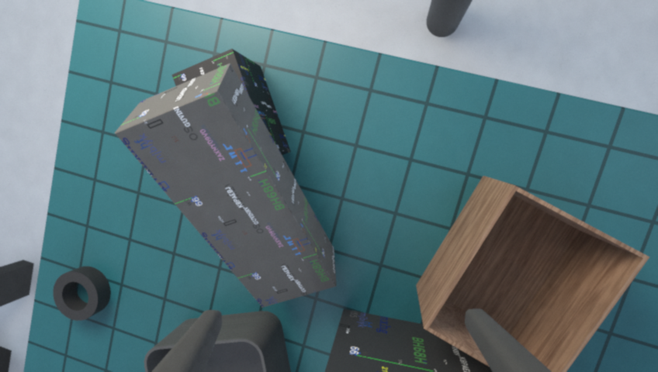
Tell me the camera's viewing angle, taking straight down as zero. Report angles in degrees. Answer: 11
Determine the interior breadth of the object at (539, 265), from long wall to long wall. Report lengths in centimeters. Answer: 9.1
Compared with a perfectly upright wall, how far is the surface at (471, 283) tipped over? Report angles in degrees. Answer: 90
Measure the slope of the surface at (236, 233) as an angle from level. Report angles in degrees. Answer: 33
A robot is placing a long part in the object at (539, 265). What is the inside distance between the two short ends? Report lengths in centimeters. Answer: 11.5
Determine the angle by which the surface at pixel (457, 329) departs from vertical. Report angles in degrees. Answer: 0
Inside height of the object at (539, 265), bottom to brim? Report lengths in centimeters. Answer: 8.6
